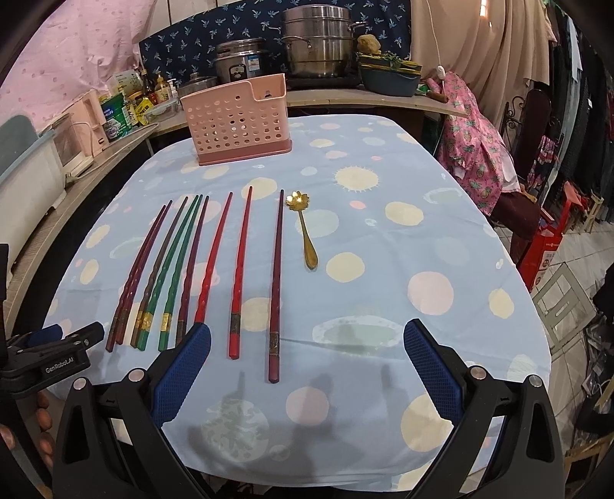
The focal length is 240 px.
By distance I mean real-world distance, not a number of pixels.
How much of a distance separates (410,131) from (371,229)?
0.755 meters

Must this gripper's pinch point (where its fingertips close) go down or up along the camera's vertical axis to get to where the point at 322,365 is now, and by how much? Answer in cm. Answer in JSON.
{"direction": "down", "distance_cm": 4.2}

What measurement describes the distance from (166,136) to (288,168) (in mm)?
624

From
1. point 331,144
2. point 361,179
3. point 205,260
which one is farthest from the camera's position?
point 331,144

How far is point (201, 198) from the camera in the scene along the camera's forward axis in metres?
0.322

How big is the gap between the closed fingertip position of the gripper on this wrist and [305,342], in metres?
0.055

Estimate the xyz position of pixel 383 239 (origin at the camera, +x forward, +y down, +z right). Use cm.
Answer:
(23.9, -1.9, 7.7)

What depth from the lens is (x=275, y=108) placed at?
338 millimetres

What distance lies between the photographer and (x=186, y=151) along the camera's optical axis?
0.481 m

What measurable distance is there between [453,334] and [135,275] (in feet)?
1.126

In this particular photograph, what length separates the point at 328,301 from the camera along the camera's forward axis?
19.8 cm

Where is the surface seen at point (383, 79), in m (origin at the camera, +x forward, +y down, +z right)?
(0.611, -0.606, 0.254)

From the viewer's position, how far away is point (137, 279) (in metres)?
0.231

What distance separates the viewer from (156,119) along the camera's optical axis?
0.678 meters

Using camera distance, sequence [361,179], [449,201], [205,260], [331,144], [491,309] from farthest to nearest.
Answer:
[331,144]
[361,179]
[449,201]
[205,260]
[491,309]

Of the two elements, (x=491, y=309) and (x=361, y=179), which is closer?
(x=491, y=309)

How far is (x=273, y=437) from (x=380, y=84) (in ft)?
3.035

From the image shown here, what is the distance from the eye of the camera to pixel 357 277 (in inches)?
8.32

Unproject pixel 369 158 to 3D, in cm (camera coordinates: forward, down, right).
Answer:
(35.9, -16.3, 10.0)

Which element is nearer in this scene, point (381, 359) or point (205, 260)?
point (381, 359)

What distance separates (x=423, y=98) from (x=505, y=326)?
2.887ft

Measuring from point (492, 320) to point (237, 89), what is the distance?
1.497ft

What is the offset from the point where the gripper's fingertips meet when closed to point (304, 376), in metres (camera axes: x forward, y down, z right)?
(0.028, 0.050, -0.004)

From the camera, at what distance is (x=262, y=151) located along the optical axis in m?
0.395

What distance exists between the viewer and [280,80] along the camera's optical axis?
0.340 metres

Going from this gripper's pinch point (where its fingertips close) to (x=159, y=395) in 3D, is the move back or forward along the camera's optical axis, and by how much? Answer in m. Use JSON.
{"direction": "back", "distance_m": 0.072}
